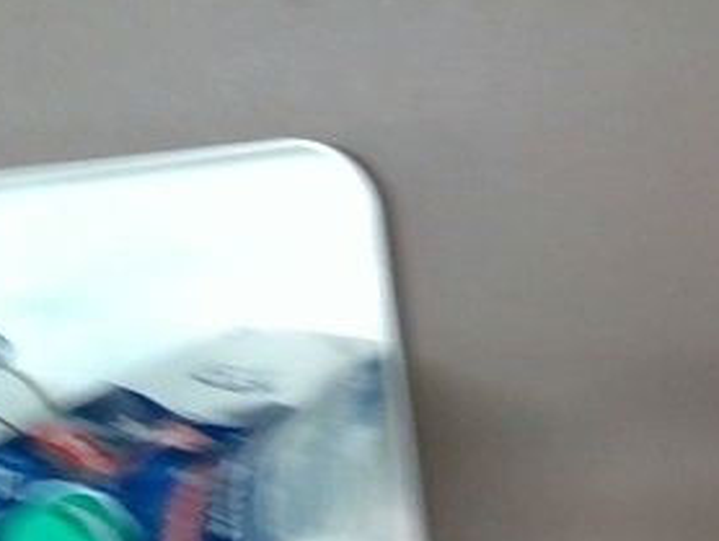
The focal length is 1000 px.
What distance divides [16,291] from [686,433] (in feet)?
1.027

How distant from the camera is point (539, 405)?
435mm

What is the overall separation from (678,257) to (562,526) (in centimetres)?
13.2

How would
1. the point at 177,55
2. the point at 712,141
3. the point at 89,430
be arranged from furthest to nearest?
the point at 177,55, the point at 712,141, the point at 89,430

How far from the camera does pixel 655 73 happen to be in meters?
0.405

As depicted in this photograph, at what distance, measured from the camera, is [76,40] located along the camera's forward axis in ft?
1.570

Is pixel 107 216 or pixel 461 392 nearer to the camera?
pixel 461 392

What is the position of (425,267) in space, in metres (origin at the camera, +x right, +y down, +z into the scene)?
(0.030, -0.001, 0.443)

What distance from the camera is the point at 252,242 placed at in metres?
0.458

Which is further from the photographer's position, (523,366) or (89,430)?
(523,366)

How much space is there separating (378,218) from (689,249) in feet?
0.439

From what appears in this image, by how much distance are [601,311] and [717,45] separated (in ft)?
0.398

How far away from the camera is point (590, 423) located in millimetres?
429

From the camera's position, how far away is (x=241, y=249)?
1.510ft

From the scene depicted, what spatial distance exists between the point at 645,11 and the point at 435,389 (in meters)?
0.186

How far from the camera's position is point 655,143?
408mm

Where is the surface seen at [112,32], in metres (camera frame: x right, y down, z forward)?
(-0.105, -0.104, 0.473)

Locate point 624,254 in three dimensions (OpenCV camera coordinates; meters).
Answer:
(0.113, -0.007, 0.417)

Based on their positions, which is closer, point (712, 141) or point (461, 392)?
point (712, 141)

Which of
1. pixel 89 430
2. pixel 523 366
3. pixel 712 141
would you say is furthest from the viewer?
pixel 523 366

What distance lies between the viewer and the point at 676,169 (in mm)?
407

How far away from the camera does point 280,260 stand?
0.454 metres

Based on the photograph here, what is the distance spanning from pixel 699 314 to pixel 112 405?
0.767ft
